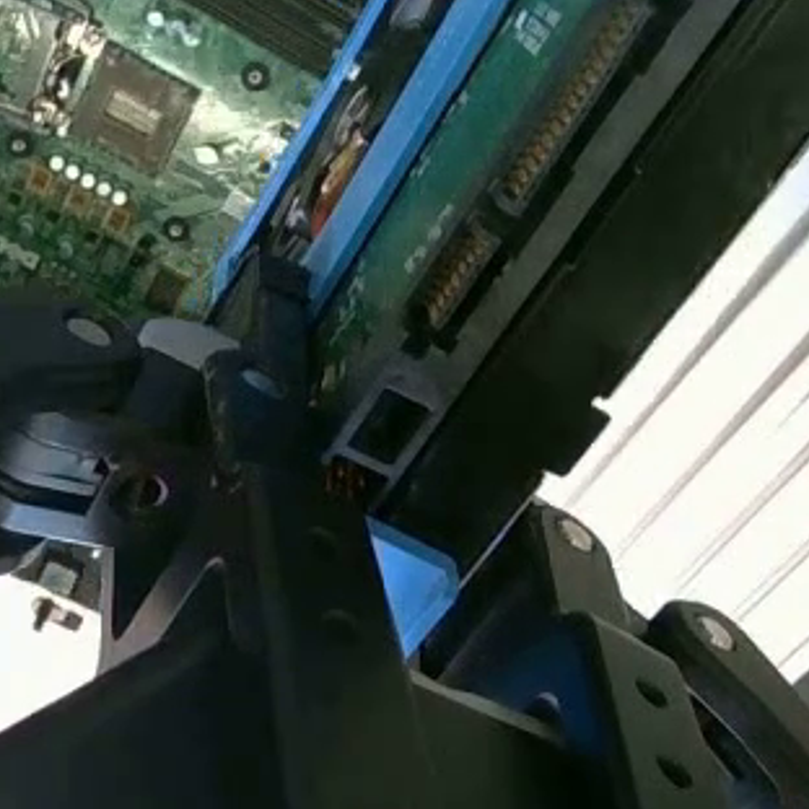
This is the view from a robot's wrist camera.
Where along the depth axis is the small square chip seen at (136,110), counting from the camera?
42.3 cm
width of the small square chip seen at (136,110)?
4.1 cm
